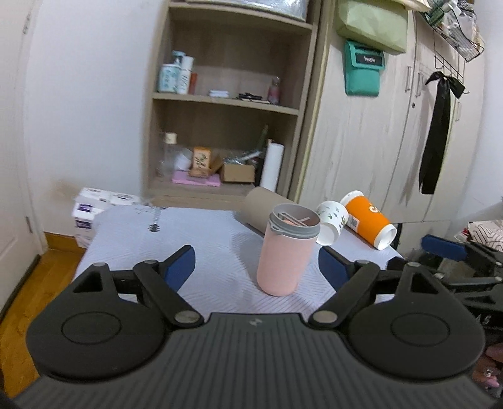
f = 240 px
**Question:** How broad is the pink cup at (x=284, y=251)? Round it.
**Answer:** ~2 inches

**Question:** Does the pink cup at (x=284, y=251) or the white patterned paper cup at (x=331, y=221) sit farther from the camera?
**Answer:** the white patterned paper cup

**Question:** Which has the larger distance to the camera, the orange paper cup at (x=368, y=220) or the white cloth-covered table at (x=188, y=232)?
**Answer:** the orange paper cup

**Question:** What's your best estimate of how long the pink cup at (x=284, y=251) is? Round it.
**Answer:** ~5 inches

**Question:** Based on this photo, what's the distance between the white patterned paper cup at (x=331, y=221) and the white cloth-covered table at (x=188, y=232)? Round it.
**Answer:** ~10 inches

